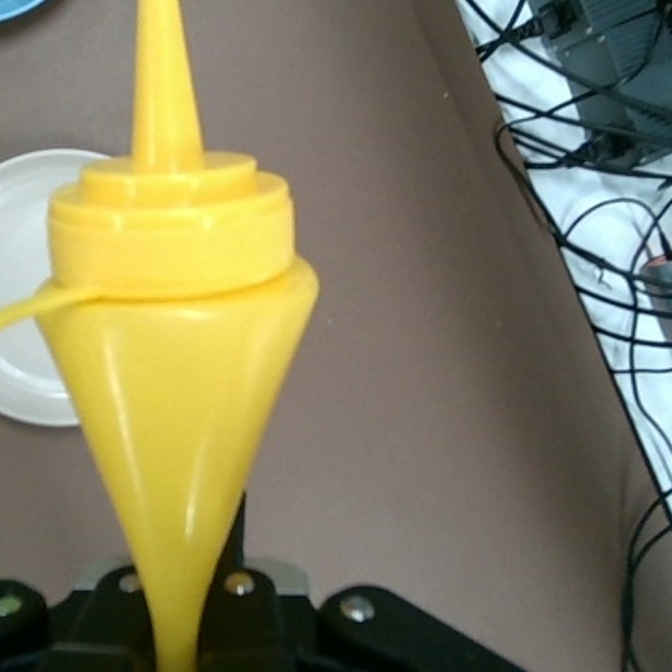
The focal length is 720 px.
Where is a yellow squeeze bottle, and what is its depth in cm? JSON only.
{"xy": [179, 231], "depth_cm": 9.8}
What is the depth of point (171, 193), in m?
0.101
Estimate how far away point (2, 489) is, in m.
0.528
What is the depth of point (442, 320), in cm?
61.5
